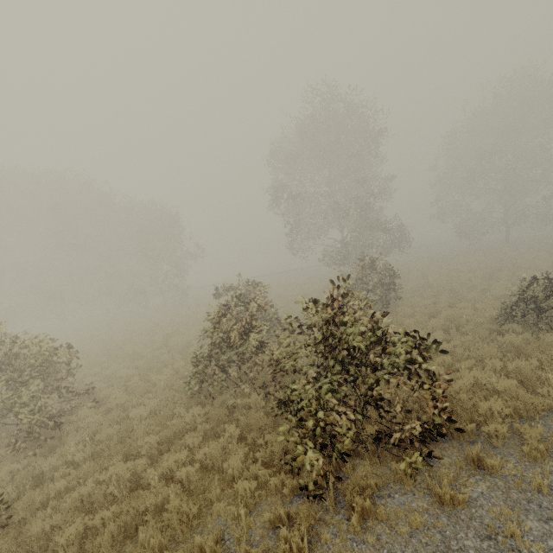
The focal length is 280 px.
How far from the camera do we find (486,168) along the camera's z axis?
28.9 m

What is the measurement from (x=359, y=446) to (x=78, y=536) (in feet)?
18.0

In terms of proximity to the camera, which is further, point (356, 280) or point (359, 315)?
point (356, 280)

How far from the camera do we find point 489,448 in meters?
5.52

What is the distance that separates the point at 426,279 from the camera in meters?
21.7

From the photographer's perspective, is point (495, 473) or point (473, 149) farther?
point (473, 149)

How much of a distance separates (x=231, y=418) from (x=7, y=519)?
5.05 metres

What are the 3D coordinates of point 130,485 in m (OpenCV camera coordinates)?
(-3.34, 4.78, 6.34)

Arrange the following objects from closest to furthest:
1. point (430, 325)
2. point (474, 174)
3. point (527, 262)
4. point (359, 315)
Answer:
1. point (359, 315)
2. point (430, 325)
3. point (527, 262)
4. point (474, 174)

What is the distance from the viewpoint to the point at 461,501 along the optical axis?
14.7ft

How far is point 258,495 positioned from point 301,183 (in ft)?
93.1

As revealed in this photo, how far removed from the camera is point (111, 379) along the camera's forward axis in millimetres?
12266

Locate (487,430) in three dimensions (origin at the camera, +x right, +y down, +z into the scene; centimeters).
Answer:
(426, 311, 557)

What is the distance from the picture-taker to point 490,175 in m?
29.5

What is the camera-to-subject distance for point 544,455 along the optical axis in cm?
508

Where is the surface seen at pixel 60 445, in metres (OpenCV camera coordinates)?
(-6.64, 5.18, 8.48)

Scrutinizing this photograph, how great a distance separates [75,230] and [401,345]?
105 feet

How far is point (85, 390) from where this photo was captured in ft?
33.2

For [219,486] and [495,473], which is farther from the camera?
[219,486]

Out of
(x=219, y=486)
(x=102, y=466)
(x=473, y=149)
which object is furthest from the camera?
(x=473, y=149)

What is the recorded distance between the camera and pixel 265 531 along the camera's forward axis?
4660mm

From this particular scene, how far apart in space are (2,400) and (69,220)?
25.1m
